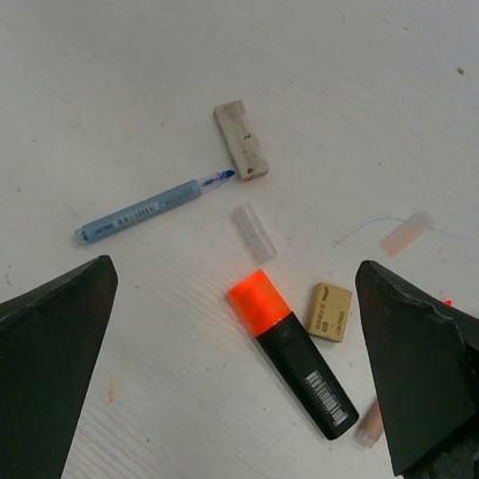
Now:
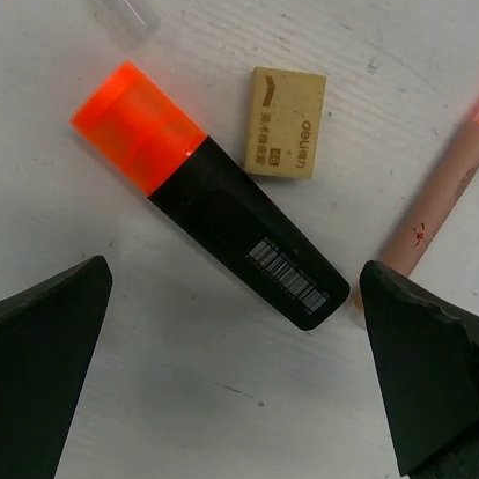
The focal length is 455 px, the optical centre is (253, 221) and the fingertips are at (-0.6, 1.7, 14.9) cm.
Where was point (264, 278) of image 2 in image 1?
[312, 395]
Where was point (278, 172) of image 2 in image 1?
[325, 335]
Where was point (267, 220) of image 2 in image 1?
[317, 361]
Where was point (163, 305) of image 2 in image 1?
[245, 411]
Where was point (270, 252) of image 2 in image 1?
[317, 380]
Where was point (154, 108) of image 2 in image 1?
[268, 293]
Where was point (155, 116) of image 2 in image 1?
[268, 297]
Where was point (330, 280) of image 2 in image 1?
[349, 406]
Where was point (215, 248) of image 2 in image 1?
[287, 372]
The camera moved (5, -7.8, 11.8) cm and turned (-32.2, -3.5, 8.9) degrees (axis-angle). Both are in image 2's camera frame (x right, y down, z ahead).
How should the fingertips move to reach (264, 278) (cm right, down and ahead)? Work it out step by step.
Same point in image 1: (312, 395)
Lens distortion: small
Corrected for the turn = (312, 395) rotated by (32.2, 3.5, -8.9) degrees = (344, 119)
Shift in y = 119 - 278 = -159 px
Pixels from centre = 119 - 221 = -102 px
Depth = (focal length * move down - pixels from centre * move ahead) / shift = (455 * (-7.8) - (-102) * 11.8) / (-159) = (-3549 - (-1203.6)) / (-159) = -2345.4 / (-159) = 14.8 cm
Right of the camera = (x - centre x) * depth / focal length = (264 - 253) * 14.8 / 455 = 0.4 cm
Down from the camera = (y - centre y) * depth / focal length = (278 - 221) * 14.8 / 455 = 1.9 cm
Offset = (right, down, depth) - fingertips = (0.4, 1.9, 14.8) - (-0.6, 1.7, 14.9) = (1.0, 0.2, -0.1) cm
Is that point where the fingertips would close? yes
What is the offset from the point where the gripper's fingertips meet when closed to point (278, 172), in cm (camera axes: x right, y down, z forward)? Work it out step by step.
Same point in image 1: (325, 335)
Lens distortion: small
Corrected for the turn = (325, 335) rotated by (32.2, 3.5, -8.9) degrees = (354, 57)
Shift in y = 57 - 172 = -115 px
Pixels from centre = 57 - 221 = -164 px
Depth = (focal length * move down - pixels from centre * move ahead) / shift = (455 * (-7.8) - (-164) * 11.8) / (-115) = (-3549 - (-1935.2)) / (-115) = -1613.8 / (-115) = 14.0 cm
Right of the camera = (x - centre x) * depth / focal length = (278 - 253) * 14.0 / 455 = 0.8 cm
Down from the camera = (y - centre y) * depth / focal length = (172 - 221) * 14.0 / 455 = -1.5 cm
Offset = (right, down, depth) - fingertips = (0.8, -1.5, 14.0) - (-0.6, 1.7, 14.9) = (1.4, -3.2, -0.9) cm
Is that point where the fingertips would close? no
